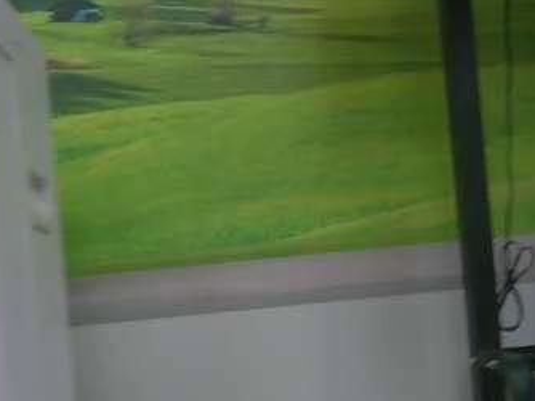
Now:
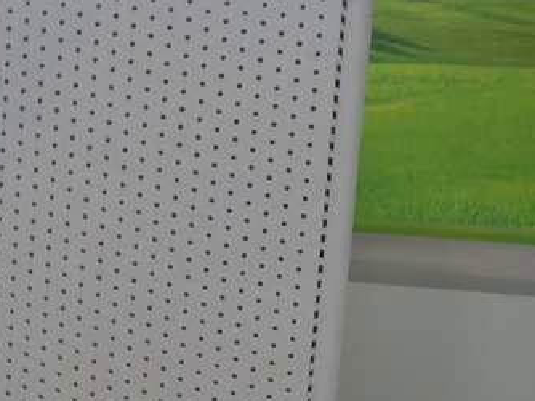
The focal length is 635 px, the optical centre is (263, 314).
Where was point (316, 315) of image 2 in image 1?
out of view
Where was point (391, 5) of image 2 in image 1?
[111, 55]
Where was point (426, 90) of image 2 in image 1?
[160, 128]
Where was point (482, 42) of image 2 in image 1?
[204, 77]
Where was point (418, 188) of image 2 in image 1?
[170, 221]
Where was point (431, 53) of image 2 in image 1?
[158, 94]
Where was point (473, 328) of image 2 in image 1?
[247, 345]
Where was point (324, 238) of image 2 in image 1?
out of view
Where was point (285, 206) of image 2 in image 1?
out of view
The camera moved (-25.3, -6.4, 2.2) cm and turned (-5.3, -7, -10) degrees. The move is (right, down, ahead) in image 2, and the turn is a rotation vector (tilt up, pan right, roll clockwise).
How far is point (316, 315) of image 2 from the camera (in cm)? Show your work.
Same point in image 1: out of view, so can't triangulate
Estimated depth ≈ 58.8 cm
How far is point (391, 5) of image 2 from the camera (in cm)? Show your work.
Same point in image 1: (111, 55)
Lens distortion: small
With the camera's turn undone = (111, 55) rotated by (5.3, 7, 10) degrees = (239, -28)
Disparity in x = 239 − 391 = -152 px
Pixels from centre = 239 − 263 = -24 px
Depth = (focal length × move right − pixels from centre × move ahead) ÷ disparity = (635 × (-25.3) − (-24) × 2.2) ÷ (-152) = (-16065.5 − (-52.8)) ÷ (-152) = -16012.7 ÷ (-152) = 105.3 cm
